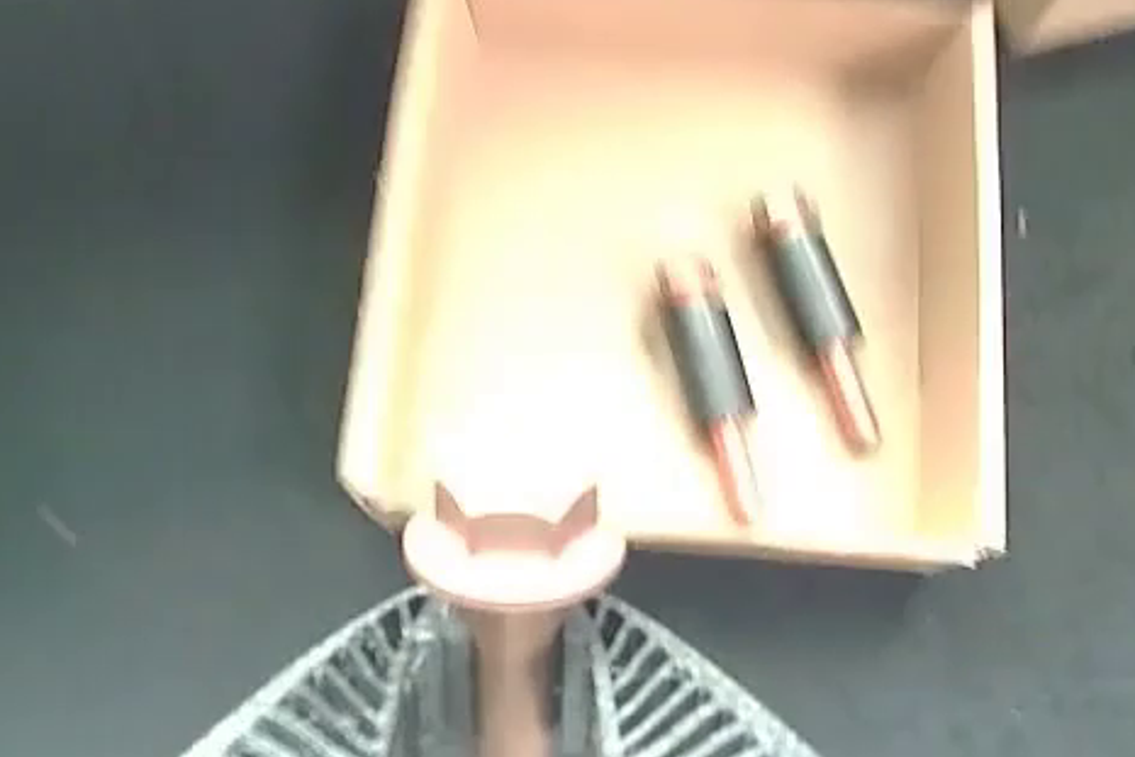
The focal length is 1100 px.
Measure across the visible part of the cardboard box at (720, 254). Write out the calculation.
True span ≈ 16.1 cm
Edges: (374, 224), (1000, 279)
Apparent span = √((1000 − 374)² + (279 − 224)²) = 628 px
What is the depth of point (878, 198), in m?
0.32
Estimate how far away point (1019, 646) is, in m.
0.30
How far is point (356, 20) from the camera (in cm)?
33.2
